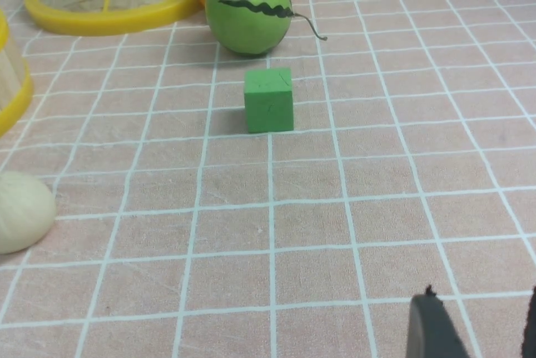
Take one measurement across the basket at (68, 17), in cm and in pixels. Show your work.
True size ≈ 16.1 cm
Edges: (32, 18), (185, 18)
Apparent size = 185 − 32 = 153 px
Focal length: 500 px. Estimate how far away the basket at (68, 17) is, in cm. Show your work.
Depth = focal length × true size / apparent size = 500 × 16.1 / 153 = 52.6 cm
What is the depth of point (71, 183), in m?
0.348
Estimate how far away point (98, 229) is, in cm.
31.6
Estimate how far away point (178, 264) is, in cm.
29.1
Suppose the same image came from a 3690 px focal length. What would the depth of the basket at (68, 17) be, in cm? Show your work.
Depth = focal length × true size / apparent size = 3690 × 16.1 / 153 = 388.3 cm
